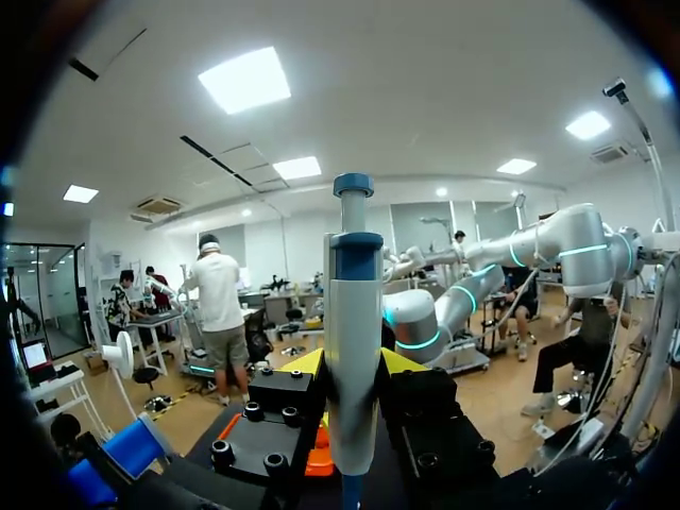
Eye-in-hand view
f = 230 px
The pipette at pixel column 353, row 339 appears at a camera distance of 9 cm.
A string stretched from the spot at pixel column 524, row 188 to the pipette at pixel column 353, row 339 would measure 562 cm.
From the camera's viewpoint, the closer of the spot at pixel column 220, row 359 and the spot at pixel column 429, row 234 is the spot at pixel column 220, row 359.
